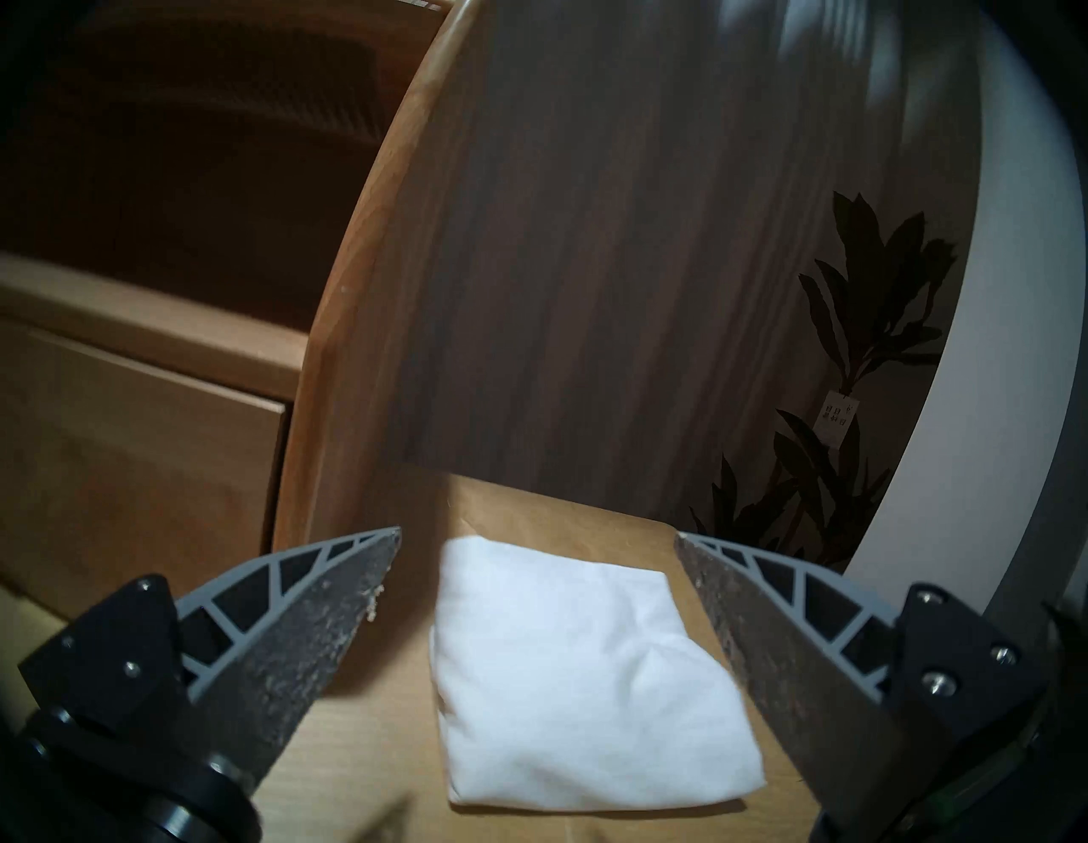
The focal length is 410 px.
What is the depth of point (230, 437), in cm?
17.1
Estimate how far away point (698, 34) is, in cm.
90.0
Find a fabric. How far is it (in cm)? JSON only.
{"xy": [579, 700], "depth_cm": 19.9}
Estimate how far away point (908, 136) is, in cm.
105.3
